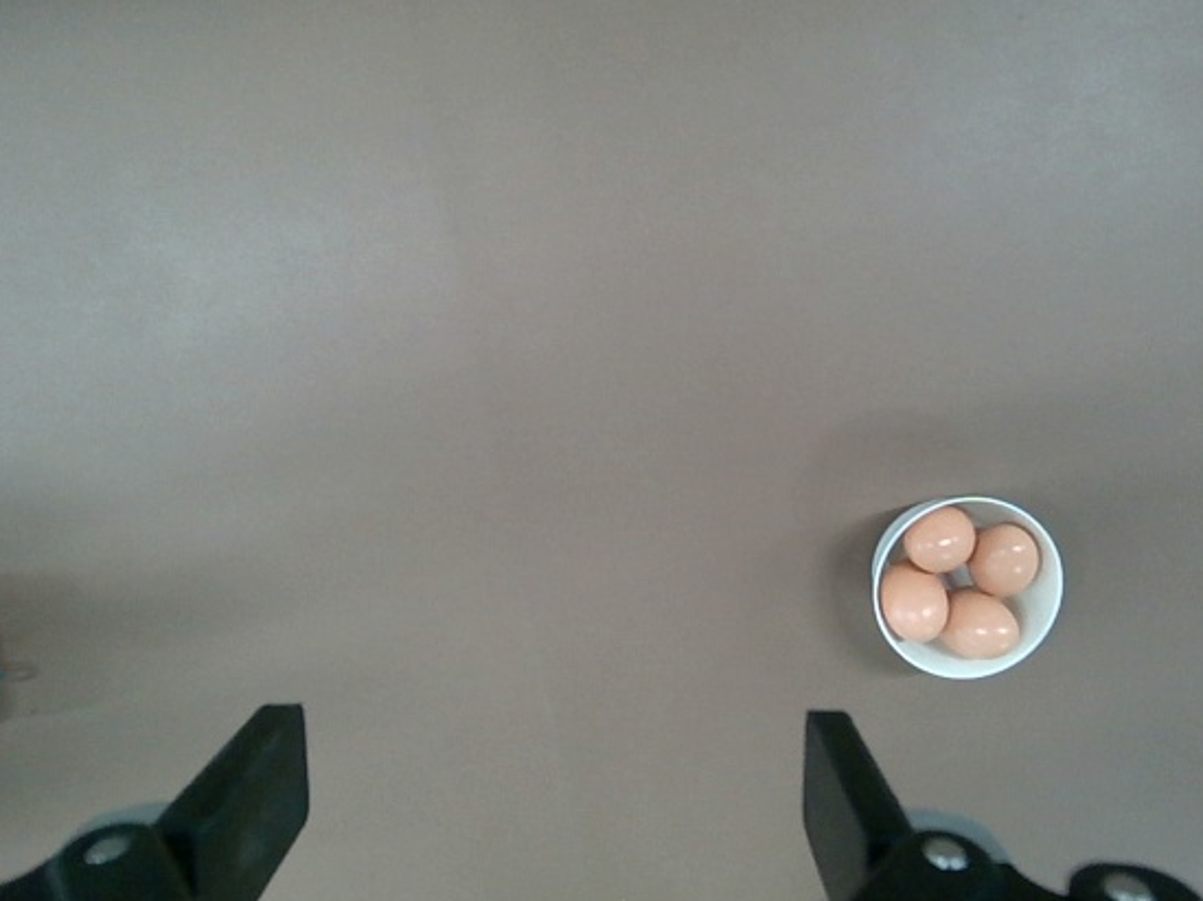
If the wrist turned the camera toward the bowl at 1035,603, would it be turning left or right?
right
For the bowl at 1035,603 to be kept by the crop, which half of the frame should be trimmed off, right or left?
left
